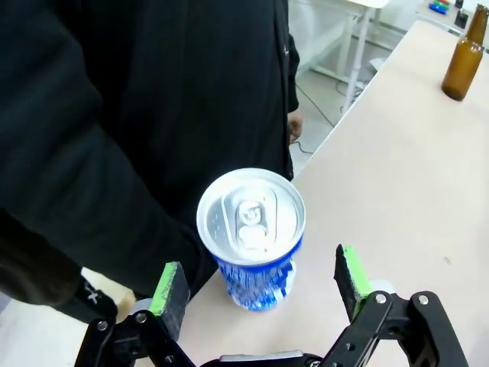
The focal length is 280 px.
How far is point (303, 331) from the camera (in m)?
0.203
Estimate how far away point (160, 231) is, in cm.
22.3
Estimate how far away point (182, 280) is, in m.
0.133
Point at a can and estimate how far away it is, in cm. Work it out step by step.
Position in the image: (250, 210)
Edge pixels: (214, 257), (304, 212)
Span in the image = √((304 - 214)² + (257 - 212)²) = 101 px
Real span ≈ 4.6 cm
Depth = focal length × real span / span in the image = 280 × 4.6 / 101 = 12.8 cm
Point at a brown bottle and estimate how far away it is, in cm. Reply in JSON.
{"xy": [467, 55], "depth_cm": 31.5}
